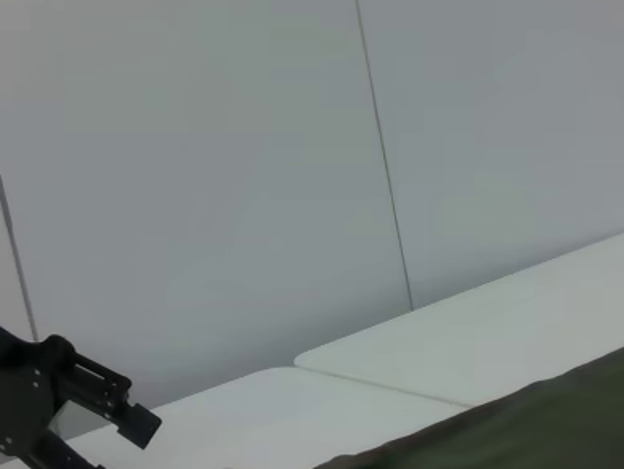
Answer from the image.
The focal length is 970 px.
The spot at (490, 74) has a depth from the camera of 1.098 metres.
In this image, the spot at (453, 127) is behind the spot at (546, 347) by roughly 0.255 metres.
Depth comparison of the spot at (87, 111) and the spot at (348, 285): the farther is the spot at (348, 285).
